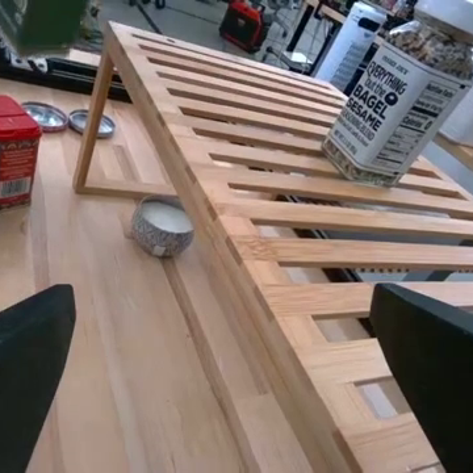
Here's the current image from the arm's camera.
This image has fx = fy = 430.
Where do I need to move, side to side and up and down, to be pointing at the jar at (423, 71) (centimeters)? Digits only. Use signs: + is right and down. [+11.5, -5.8]
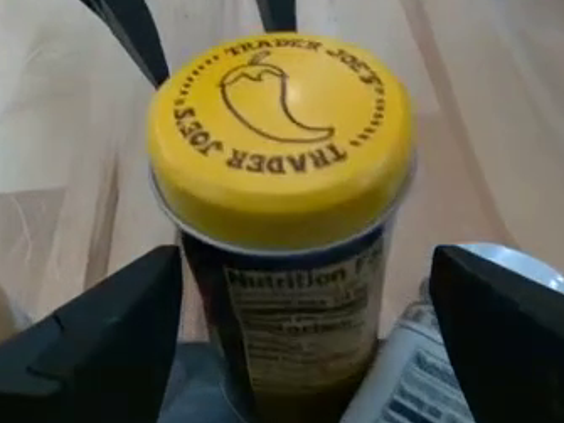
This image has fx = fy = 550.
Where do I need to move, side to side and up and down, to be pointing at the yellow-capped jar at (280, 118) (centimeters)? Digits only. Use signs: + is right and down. [-0.7, -3.3]
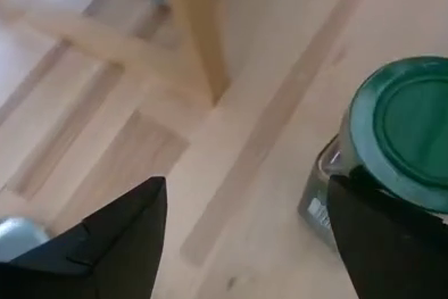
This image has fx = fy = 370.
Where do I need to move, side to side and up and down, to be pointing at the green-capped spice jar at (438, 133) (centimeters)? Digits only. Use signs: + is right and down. [+4.8, -2.4]
